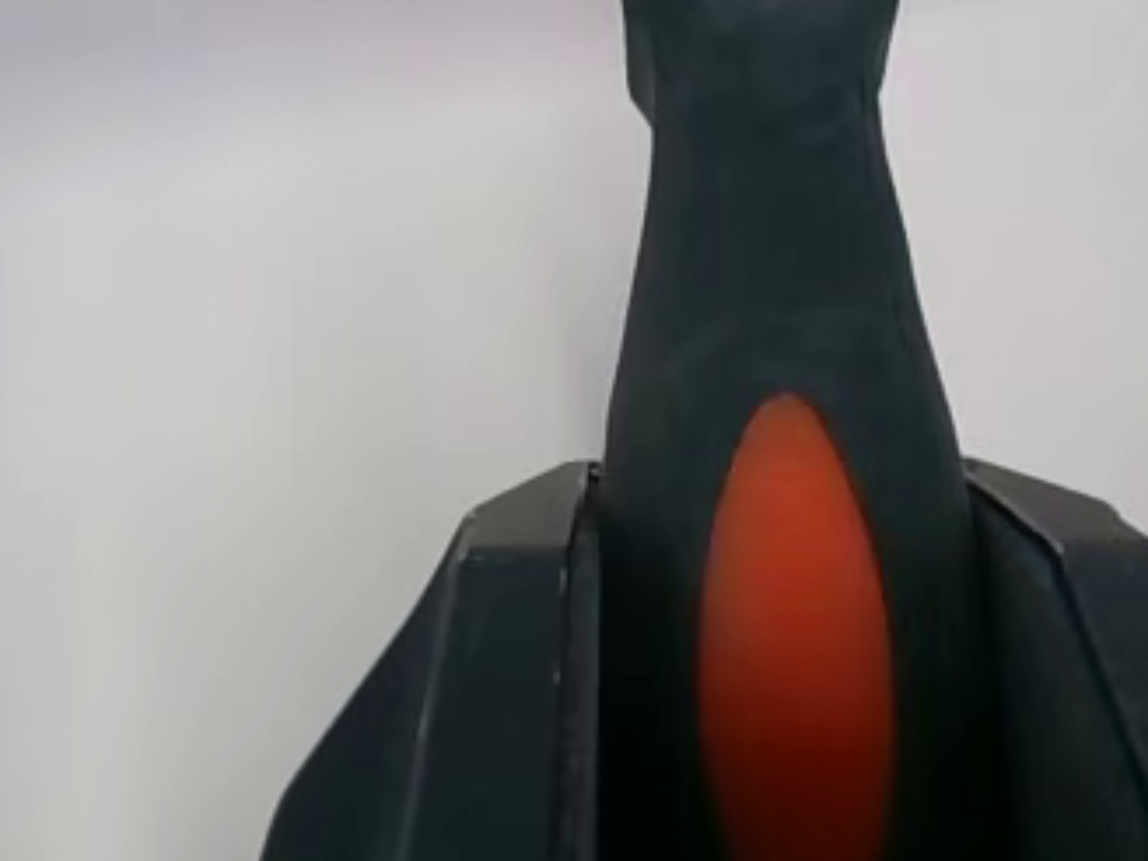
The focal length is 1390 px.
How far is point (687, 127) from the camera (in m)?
0.09
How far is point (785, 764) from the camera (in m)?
0.07
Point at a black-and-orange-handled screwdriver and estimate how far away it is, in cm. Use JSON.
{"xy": [792, 747], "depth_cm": 7.4}
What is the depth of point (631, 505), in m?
0.08
